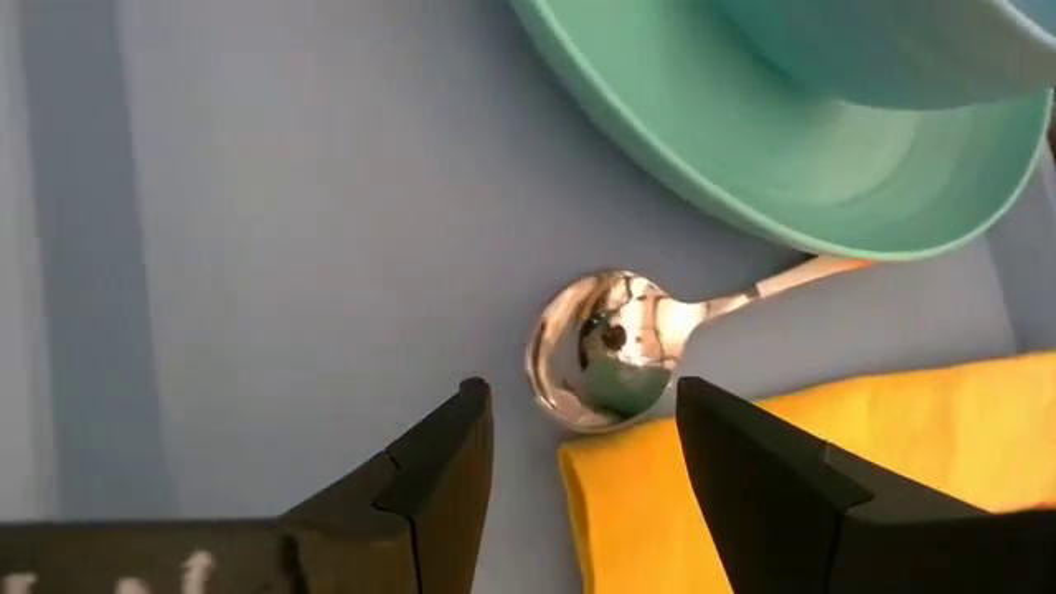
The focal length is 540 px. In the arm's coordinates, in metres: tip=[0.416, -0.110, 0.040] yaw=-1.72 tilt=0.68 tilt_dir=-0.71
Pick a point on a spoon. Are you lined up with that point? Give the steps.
Spoon: at (609, 345)
Spot straight below the gripper: (511, 402)
Offset right in the picture ≈ 0.023 m
Offset up in the picture ≈ 0.015 m
Picture right, in the arm's axes = (cos(yaw), sin(yaw)) = (cos(-1.72), sin(-1.72)) = (-0.149, -0.989)
Picture up, in the arm's axes = (-sin(yaw), cos(yaw)) = (0.989, -0.149)
Move = offset right × picture right + offset up × picture up = 0.023 × (-0.149, -0.989) + 0.015 × (0.989, -0.149) = (0.011, -0.025) m
Goal = tip + move = (0.416, -0.110) + (0.011, -0.025) = (0.427, -0.135) m
Distance to move = √(0.011² + (-0.025)²) = 0.027 m
Lined up (within 0.02 m)? 0.027 ≥ 0.02, so no
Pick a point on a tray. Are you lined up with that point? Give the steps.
Tray: at (249, 248)
Spot straight below the gripper: (511, 402)
Offset right in the picture ≈ -0.068 m
Offset up in the picture ≈ 0.035 m
Picture right, in the arm's axes = (cos(yaw), sin(yaw)) = (cos(-1.72), sin(-1.72)) = (-0.149, -0.989)
Picture up, in the arm's axes = (-sin(yaw), cos(yaw)) = (0.989, -0.149)
Move = offset right × picture right + offset up × picture up = -0.068 × (-0.149, -0.989) + 0.035 × (0.989, -0.149) = (0.045, 0.062) m
Goal = tip + move = (0.416, -0.110) + (0.045, 0.062) = (0.461, -0.048) m
Distance to move = √(0.045² + 0.062²) = 0.077 m
Lined up (within 0.02 m)? 0.077 ≥ 0.02, so no
